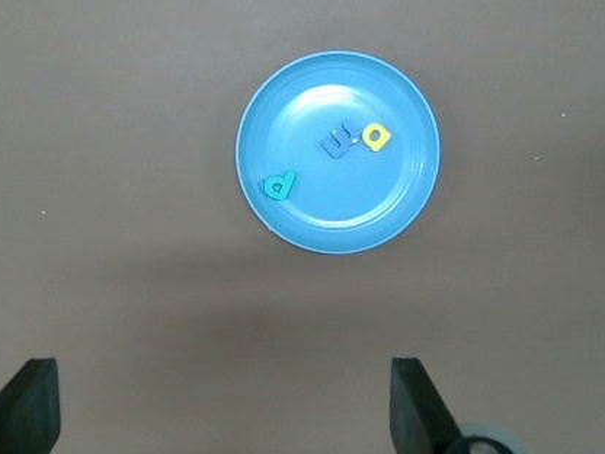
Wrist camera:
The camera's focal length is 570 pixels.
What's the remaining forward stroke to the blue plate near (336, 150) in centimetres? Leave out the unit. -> 40.1
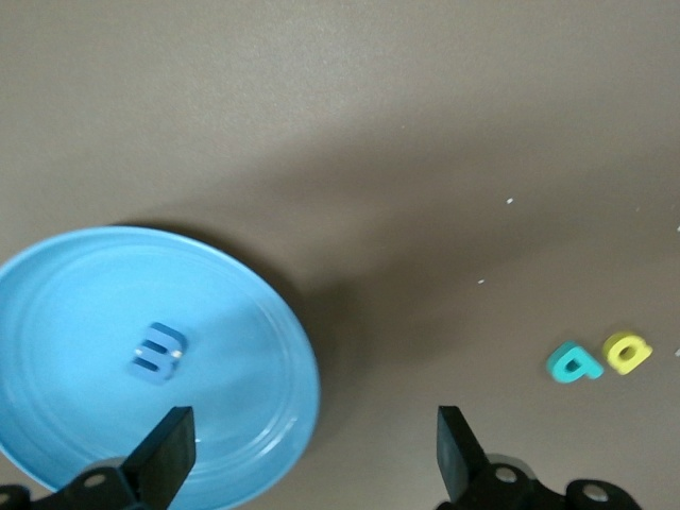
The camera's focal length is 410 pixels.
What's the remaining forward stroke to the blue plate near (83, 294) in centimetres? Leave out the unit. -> 7.5
